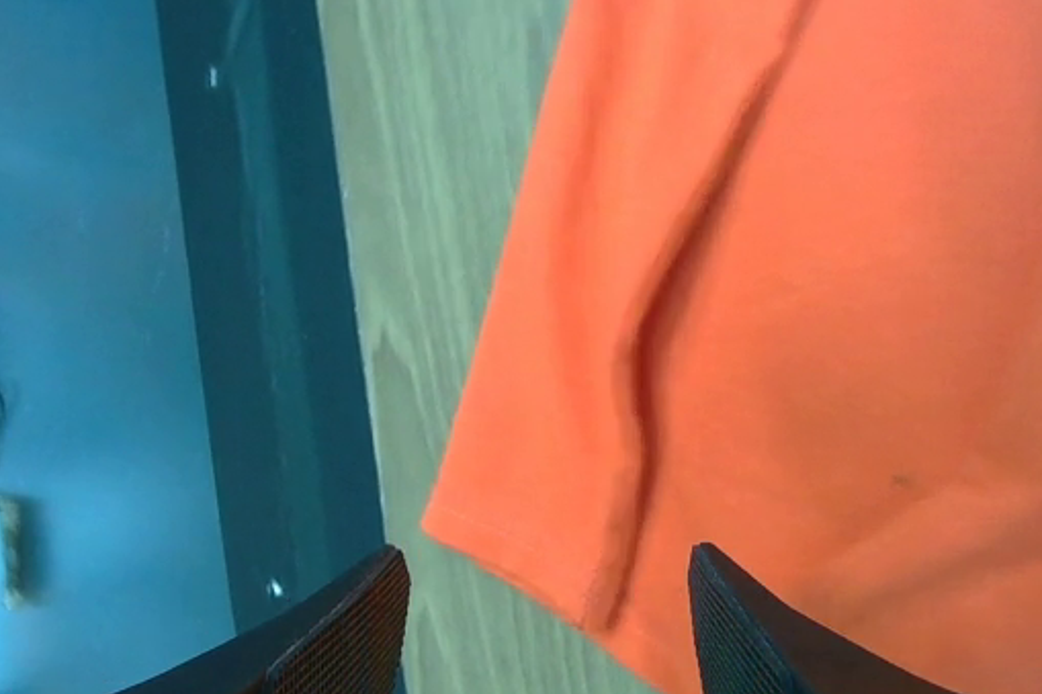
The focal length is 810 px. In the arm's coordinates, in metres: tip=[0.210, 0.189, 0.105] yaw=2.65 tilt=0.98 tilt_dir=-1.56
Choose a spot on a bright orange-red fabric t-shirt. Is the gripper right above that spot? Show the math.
Bright orange-red fabric t-shirt: pixel (858, 306)
Going straight down, the gripper lands at: (754, 511)
Error right in the picture ~ 0.029 m
Error up in the picture ~ 0.053 m
Picture right, in the arm's axes = (cos(yaw), sin(yaw)) = (cos(2.65), sin(2.65)) = (-0.882, 0.472)
Picture up, in the arm's axes = (-sin(yaw), cos(yaw)) = (-0.472, -0.882)
Move = error right * picture right + error up * picture up = 0.029 * (-0.882, 0.472) + 0.053 * (-0.472, -0.882) = (-0.051, -0.033) m
Target = tip + move = (0.210, 0.189) + (-0.051, -0.033) = (0.159, 0.156) m
Length of the move = sqrt((-0.051)**2 + (-0.033)**2) = 0.061 m
Lined up (within 0.02 m)? 0.061 >= 0.02, so no
